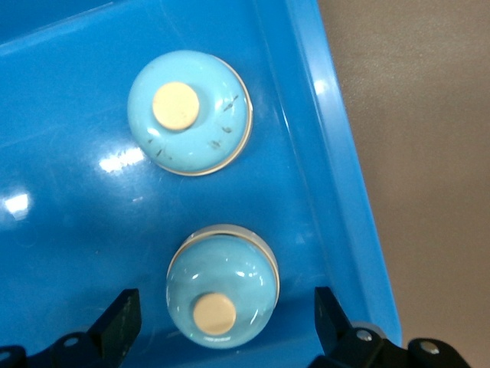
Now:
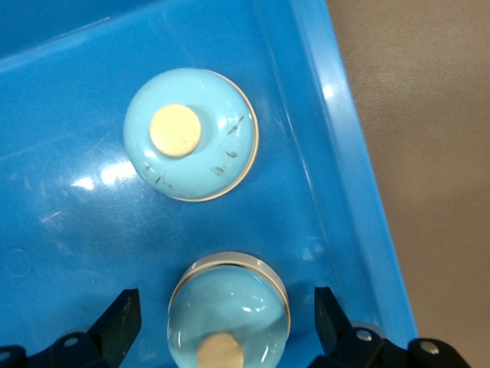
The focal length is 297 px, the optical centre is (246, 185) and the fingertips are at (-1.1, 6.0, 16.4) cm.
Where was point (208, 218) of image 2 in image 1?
[205, 193]
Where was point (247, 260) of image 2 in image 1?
[242, 231]
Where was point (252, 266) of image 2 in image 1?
[246, 236]
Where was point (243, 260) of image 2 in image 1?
[238, 231]
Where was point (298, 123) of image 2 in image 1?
[289, 107]
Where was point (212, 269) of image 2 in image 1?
[208, 238]
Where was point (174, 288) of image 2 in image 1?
[173, 256]
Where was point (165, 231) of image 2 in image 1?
[165, 204]
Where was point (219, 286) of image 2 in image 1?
[215, 252]
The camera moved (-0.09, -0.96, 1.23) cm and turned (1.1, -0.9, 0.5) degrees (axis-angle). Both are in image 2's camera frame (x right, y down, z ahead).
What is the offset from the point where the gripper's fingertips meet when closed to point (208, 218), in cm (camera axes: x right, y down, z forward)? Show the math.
In image 1: (205, 193)
Lens distortion: small
Without the rotation = (205, 193) rotated by (-1.1, 0.9, -0.5) degrees = (210, 199)
Shift in y = 199 − 218 = -19 px
Pixels from centre = 199 − 185 = 14 px
Depth = (focal length × move down − pixels from centre × move ahead) ÷ shift = (297 × (-0.96) − 14 × 1.23) ÷ (-19) = (-285.12 − 17.22) ÷ (-19) = -302.34 ÷ (-19) = 15.9 cm
Right of the camera = (x − centre x) × depth ÷ focal length = (208 − 246) × 15.9 ÷ 297 = -2.0 cm
Down from the camera = (y − centre y) × depth ÷ focal length = (218 − 185) × 15.9 ÷ 297 = 1.8 cm
Offset = (right, down, depth) − fingertips = (-2.0, 1.8, 15.9) − (-1.1, 6.0, 16.4) = (-0.9, -4.2, -0.5) cm
Would closing now pinch that exact spot? no
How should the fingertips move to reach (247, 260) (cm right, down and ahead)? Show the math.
In image 1: (242, 231)
Lens distortion: small
Without the rotation = (242, 231) rotated by (-1.1, 0.9, -0.5) degrees = (247, 237)
Shift in y = 237 − 260 = -23 px
Pixels from centre = 237 − 185 = 52 px
Depth = (focal length × move down − pixels from centre × move ahead) ÷ shift = (297 × (-0.96) − 52 × 1.23) ÷ (-23) = (-285.12 − 63.96) ÷ (-23) = -349.08 ÷ (-23) = 15.2 cm
Right of the camera = (x − centre x) × depth ÷ focal length = (247 − 246) × 15.2 ÷ 297 = 0.1 cm
Down from the camera = (y − centre y) × depth ÷ focal length = (260 − 185) × 15.2 ÷ 297 = 3.8 cm
Offset = (right, down, depth) − fingertips = (0.1, 3.8, 15.2) − (-1.1, 6.0, 16.4) = (1.2, -2.2, -1.2) cm
Would closing now pinch that exact spot? no
